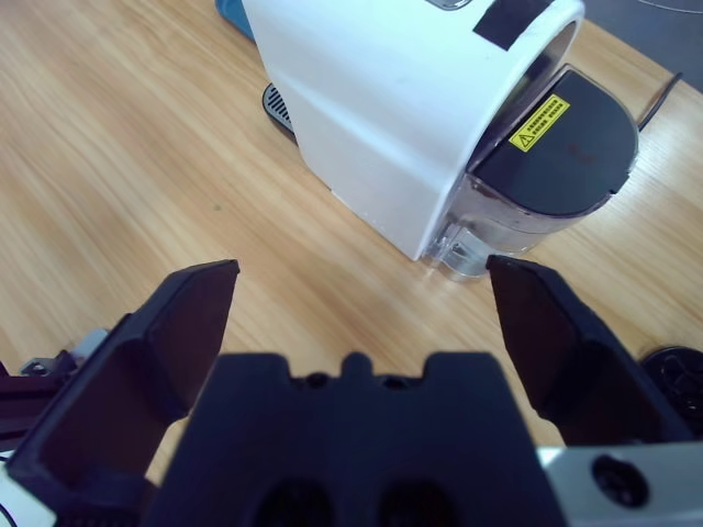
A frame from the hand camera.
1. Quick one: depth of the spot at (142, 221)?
Roughly 366 millimeters.
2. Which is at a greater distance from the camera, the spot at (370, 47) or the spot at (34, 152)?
The spot at (34, 152).
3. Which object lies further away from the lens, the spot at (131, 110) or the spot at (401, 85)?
The spot at (131, 110).
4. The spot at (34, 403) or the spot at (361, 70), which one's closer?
The spot at (361, 70).
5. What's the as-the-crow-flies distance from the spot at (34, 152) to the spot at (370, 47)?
Roughly 471 millimeters.
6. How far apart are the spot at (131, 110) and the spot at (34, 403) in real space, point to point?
Roughly 352 millimeters.
